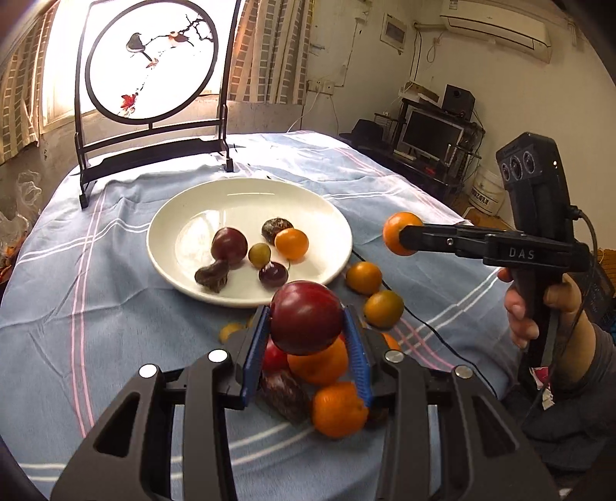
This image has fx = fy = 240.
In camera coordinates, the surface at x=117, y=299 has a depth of 19 centimeters.
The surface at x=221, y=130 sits 48 centimeters from the camera.
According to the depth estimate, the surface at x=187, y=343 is 18 centimeters from the camera.
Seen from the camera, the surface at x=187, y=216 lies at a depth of 30 centimeters.
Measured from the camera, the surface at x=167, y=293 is 21 centimeters away.
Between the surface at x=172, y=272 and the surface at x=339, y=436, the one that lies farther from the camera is the surface at x=172, y=272.
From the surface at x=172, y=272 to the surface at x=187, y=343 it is 8 centimeters.
